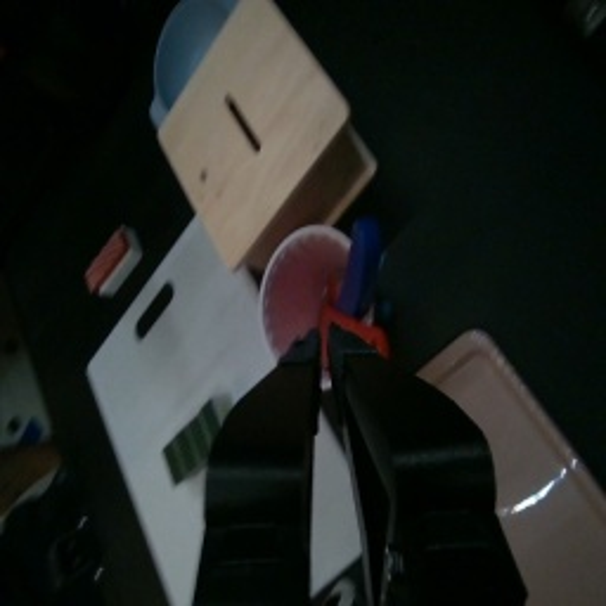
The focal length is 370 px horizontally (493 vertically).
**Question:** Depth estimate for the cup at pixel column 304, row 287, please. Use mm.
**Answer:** approx. 376 millimeters

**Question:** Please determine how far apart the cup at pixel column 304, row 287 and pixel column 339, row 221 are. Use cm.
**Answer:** approx. 8.3 centimeters

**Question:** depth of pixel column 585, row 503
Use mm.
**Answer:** approx. 314 millimeters

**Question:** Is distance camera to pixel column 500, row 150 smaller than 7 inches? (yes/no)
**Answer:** no

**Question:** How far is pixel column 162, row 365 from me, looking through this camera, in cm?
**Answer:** approx. 49.8 centimeters

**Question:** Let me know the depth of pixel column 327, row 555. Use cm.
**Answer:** approx. 39.4 centimeters

